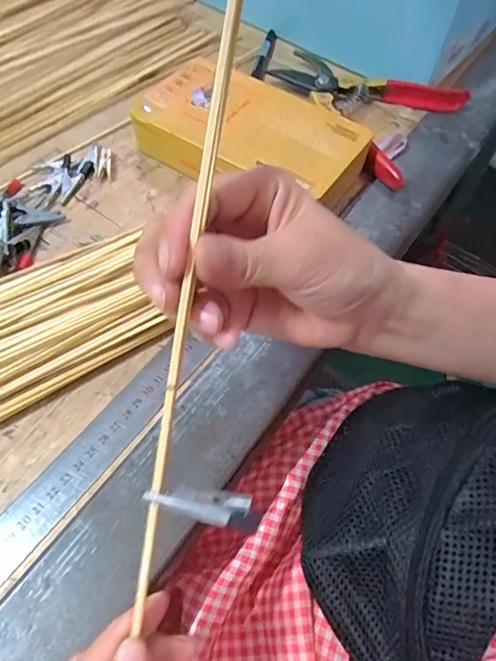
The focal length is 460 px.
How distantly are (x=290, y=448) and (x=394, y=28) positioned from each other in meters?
0.39

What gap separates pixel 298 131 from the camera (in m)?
0.37

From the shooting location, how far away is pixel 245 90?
40.2 cm

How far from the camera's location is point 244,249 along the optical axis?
0.18m

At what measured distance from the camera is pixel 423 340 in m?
0.25

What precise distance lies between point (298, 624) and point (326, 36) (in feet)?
1.74

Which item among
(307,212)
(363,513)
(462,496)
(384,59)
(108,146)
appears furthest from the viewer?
(384,59)

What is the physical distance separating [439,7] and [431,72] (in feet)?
0.20

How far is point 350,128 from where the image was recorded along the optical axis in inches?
14.88

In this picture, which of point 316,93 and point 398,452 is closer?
point 398,452

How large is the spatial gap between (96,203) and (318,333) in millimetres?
244

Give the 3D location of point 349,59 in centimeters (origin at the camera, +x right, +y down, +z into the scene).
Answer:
(10.8, -28.7, 48.4)

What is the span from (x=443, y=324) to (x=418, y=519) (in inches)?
4.45

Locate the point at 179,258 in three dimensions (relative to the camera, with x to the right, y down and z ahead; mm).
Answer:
(-25, -26, 167)

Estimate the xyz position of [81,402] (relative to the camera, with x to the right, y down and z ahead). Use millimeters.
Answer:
(-107, 46, 293)

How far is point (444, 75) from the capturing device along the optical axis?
0.45m

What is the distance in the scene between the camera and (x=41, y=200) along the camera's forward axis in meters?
0.37

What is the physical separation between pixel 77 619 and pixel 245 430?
0.430ft

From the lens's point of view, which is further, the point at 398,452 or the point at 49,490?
the point at 398,452

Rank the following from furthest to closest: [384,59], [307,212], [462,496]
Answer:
[384,59], [462,496], [307,212]

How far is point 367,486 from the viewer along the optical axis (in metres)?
0.30

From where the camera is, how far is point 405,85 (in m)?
0.44

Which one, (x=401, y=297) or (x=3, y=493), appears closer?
(x=401, y=297)
